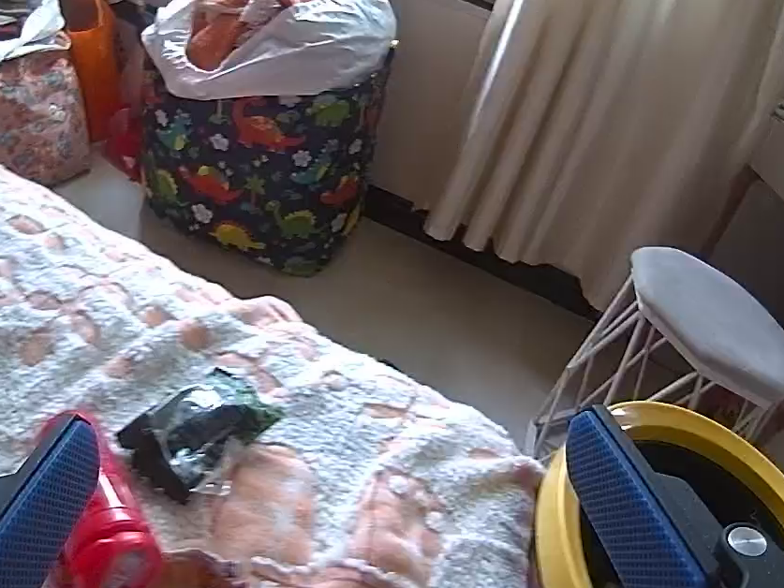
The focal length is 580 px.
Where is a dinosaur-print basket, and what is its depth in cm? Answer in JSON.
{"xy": [266, 177], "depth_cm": 112.7}
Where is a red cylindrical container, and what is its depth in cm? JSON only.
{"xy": [110, 558], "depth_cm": 15.9}
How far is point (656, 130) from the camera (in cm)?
112.2
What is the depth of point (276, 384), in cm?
31.7
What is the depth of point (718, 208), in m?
1.16
